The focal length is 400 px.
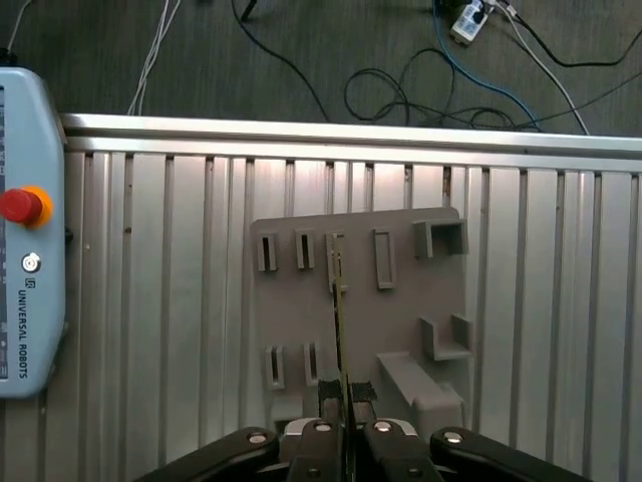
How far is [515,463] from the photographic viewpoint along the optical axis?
93 millimetres

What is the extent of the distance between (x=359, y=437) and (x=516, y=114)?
1.385m

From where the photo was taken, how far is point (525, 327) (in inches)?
15.94

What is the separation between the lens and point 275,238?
14.88 inches

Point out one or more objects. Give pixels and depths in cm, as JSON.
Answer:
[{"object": "grey holder plate", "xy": [396, 321], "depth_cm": 39.3}]

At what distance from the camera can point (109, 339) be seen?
390 millimetres

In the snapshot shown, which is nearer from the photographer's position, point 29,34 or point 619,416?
point 619,416

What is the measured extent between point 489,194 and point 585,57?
1235 millimetres

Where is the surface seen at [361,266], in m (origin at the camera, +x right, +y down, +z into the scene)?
(0.041, 0.019, 0.391)

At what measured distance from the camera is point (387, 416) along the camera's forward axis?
1.288ft

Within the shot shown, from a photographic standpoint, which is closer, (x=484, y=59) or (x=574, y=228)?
(x=574, y=228)

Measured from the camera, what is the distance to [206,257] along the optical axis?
1.295ft

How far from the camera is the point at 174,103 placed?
121.5 centimetres

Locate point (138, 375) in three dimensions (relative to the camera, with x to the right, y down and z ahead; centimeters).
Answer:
(-17.9, 12.7, 39.2)

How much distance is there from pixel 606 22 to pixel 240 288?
5.026 ft

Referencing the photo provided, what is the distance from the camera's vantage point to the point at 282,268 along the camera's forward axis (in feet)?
1.276

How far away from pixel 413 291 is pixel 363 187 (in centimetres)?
11.5
